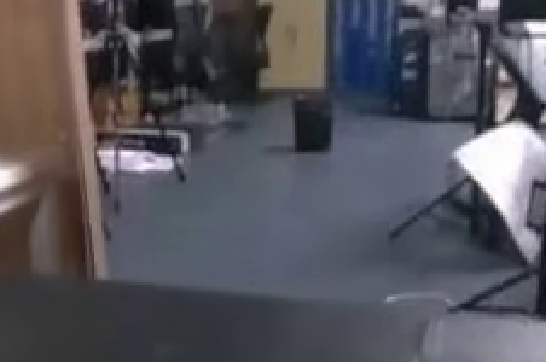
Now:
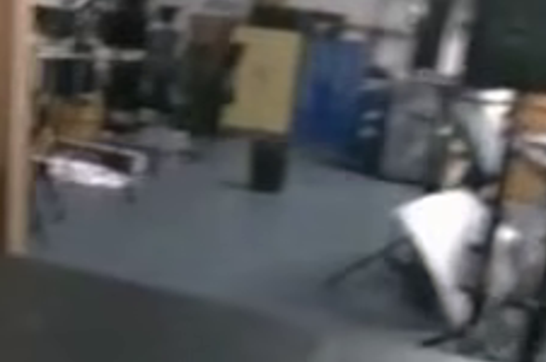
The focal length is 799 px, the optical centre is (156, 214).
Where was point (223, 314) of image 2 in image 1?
[330, 316]
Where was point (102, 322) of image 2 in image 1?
[223, 340]
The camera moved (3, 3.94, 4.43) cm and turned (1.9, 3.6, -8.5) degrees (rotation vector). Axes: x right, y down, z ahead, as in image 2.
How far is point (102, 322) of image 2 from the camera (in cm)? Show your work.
Match in image 1: (223, 340)
Lens distortion: small
With the camera's turn undone = (223, 340) rotated by (-1.9, -3.6, 8.5) degrees = (152, 372)
Disparity in x = 152 - 102 = 50 px
Pixels from centre = 152 - 156 = -4 px
Depth = (focal length · move right - pixels from centre · move ahead) / disparity = (799 · 3 - (-4) · 4.43) / 50 = (2397 - (-17.72)) / 50 = 2414.72 / 50 = 48.3 cm
